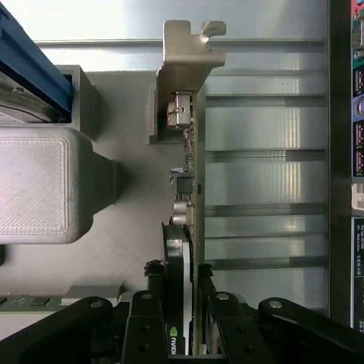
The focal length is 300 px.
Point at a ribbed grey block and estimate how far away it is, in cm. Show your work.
Location: (26, 183)
Edges: (41, 127), (41, 243)
Apparent span = 243 - 127 = 116 px
True span ≈ 2.8 cm
Depth = focal length * true span / apparent span = 300 * 2.8 / 116 = 7.2 cm
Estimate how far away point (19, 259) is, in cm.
21.1
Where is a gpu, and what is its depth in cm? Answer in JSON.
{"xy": [194, 183], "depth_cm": 14.2}
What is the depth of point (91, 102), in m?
0.194
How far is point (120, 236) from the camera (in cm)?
21.3
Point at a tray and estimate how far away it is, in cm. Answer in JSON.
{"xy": [124, 251], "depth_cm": 21.4}
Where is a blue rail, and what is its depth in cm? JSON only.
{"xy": [17, 46], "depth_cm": 10.4}
